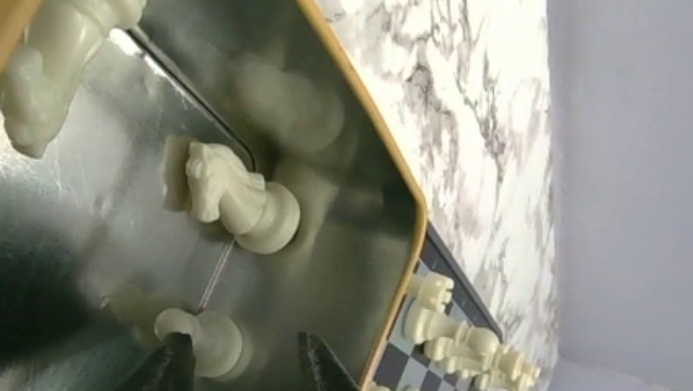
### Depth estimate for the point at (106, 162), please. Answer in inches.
5.4 inches

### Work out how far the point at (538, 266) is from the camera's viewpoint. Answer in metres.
0.579 metres

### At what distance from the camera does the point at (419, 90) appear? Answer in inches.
10.6 inches

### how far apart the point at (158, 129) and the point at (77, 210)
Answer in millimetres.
26 millimetres

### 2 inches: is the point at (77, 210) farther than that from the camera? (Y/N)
Y

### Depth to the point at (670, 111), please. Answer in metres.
0.443 metres

